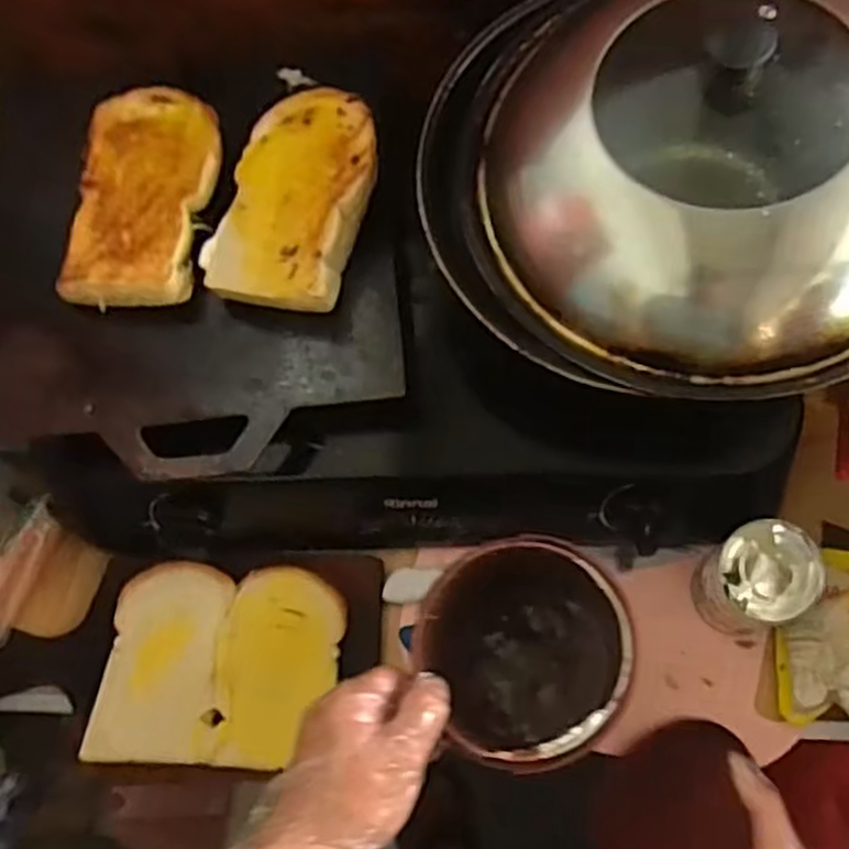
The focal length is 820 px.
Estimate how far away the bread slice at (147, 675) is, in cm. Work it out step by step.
Edges: (173, 562), (143, 763)
Physical size ≈ 15.8 cm
Size in the image = √((173 - 143)² + (763 - 562)²) = 203 px
Distance = focal length · physical size / size in the image = 820 · 15.8 / 203 = 63.8 cm
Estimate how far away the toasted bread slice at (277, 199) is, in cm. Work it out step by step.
Edges: (331, 87), (260, 306)
Physical size ≈ 15.8 cm
Size in the image = √((331 - 260)² + (306 - 87)²) = 230 px
Distance = focal length · physical size / size in the image = 820 · 15.8 / 230 = 56.3 cm
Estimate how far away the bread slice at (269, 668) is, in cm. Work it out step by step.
Edges: (291, 567), (260, 771)
Physical size ≈ 16.1 cm
Size in the image = √((291 - 260)² + (771 - 567)²) = 206 px
Distance = focal length · physical size / size in the image = 820 · 16.1 / 206 = 64.1 cm
